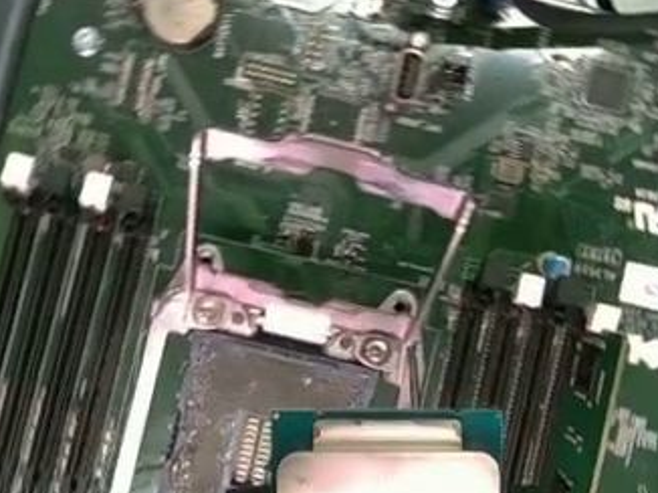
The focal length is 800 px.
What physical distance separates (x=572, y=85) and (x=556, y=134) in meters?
0.015

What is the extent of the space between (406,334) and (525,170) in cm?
5.7

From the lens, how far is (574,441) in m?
0.207

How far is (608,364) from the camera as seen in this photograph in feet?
0.647

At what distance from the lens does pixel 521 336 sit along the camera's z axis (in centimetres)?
22.1

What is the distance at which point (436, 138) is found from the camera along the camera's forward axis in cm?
22.5

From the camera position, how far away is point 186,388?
8.62 inches

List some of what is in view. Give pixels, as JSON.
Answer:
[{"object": "cpu cover", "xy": [327, 166]}]

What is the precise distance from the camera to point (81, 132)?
0.728 feet

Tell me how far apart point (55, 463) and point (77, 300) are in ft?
0.147

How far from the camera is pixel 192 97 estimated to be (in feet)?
0.731

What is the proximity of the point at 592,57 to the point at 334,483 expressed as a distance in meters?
0.146

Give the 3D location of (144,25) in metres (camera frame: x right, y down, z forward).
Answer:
(-0.052, -0.062, 0.221)

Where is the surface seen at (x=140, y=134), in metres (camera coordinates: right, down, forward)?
(-0.052, -0.031, 0.222)

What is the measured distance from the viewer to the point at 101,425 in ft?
0.725
